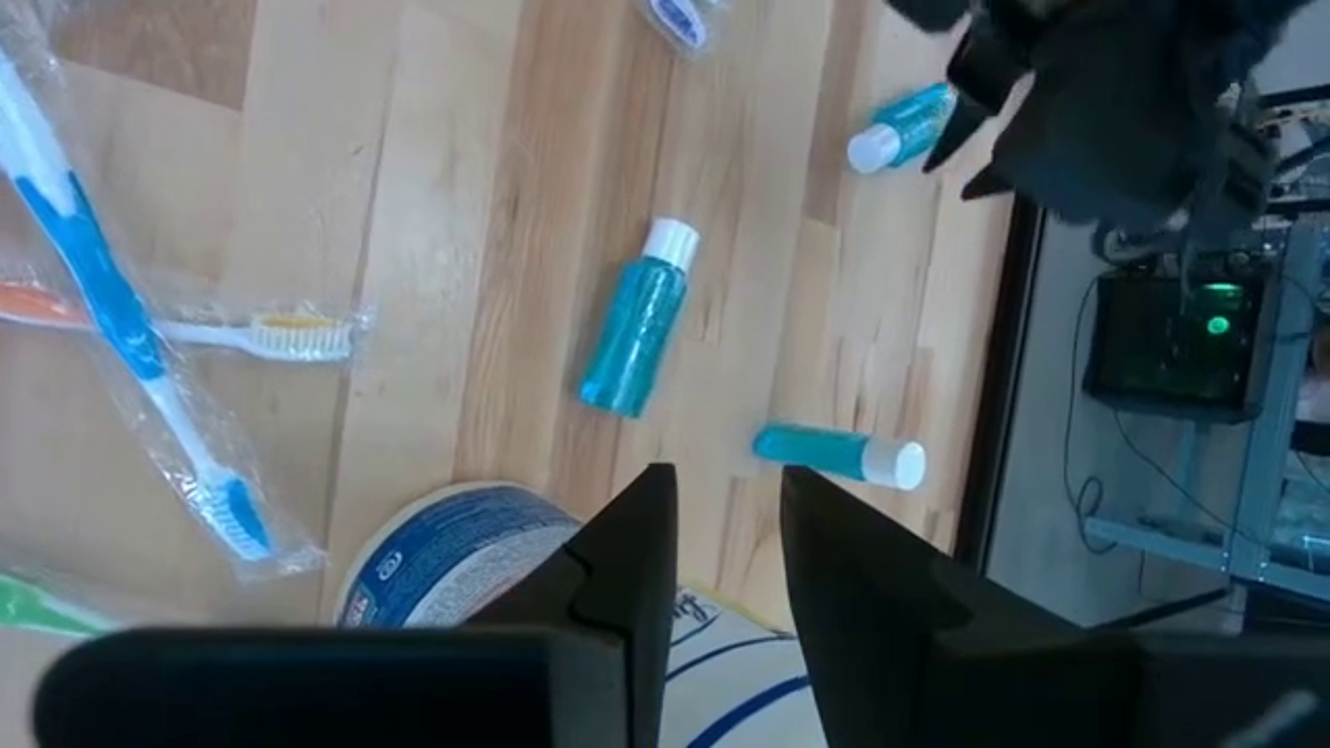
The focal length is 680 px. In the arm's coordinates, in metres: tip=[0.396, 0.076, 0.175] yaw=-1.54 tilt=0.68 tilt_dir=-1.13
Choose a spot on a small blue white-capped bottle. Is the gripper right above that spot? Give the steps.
Small blue white-capped bottle: at (853, 456)
Where the gripper would land: (404, 384)
Gap right in the image: about 0.190 m
Gap up in the image: about -0.041 m
Image right, in the arm's axes = (cos(yaw), sin(yaw)) = (cos(-1.54), sin(-1.54)) = (0.031, -1.000)
Image up, in the arm's axes = (-sin(yaw), cos(yaw)) = (1.000, 0.031)
Move = gap right * image right + gap up * image up = 0.190 * (0.031, -1.000) + (-0.041) * (1.000, 0.031) = (-0.035, -0.191) m
Goal = tip + move = (0.396, 0.076) + (-0.035, -0.191) = (0.361, -0.115) m
Length of the move = sqrt((-0.035)^2 + (-0.191)^2) = 0.194 m
Lined up (within 0.02 m)? 0.194 >= 0.02, so no
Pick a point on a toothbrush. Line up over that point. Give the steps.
Toothbrush: at (34, 158)
Where the gripper would land: (404, 384)
Gap right in the image: about -0.099 m
Gap up in the image: about 0.070 m
Image right, in the arm's axes = (cos(yaw), sin(yaw)) = (cos(-1.54), sin(-1.54)) = (0.031, -1.000)
Image up, in the arm's axes = (-sin(yaw), cos(yaw)) = (1.000, 0.031)
Move = gap right * image right + gap up * image up = -0.099 * (0.031, -1.000) + 0.070 * (1.000, 0.031) = (0.067, 0.101) m
Goal = tip + move = (0.396, 0.076) + (0.067, 0.101) = (0.463, 0.177) m
Length of the move = sqrt(0.067^2 + 0.101^2) = 0.121 m
Lined up before the move (within 0.02 m)? 0.121 >= 0.02, so no
